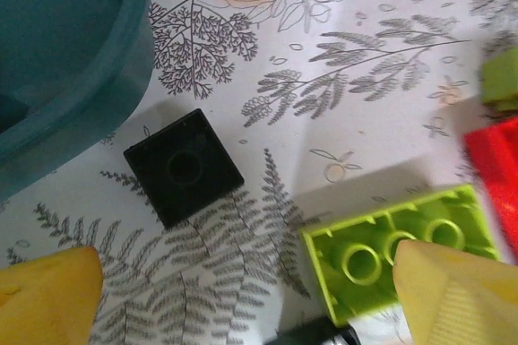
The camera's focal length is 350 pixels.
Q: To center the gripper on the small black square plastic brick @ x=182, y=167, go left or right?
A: Left
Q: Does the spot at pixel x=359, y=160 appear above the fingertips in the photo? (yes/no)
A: Yes
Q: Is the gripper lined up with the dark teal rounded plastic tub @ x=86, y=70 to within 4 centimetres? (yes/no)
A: No
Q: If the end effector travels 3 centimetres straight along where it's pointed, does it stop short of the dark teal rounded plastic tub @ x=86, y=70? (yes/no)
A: No
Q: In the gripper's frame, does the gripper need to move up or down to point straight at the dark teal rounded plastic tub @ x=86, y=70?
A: Up
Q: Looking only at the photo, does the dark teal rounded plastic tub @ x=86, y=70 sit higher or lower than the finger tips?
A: Higher
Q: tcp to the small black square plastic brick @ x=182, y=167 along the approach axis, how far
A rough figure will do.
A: 0.04 metres
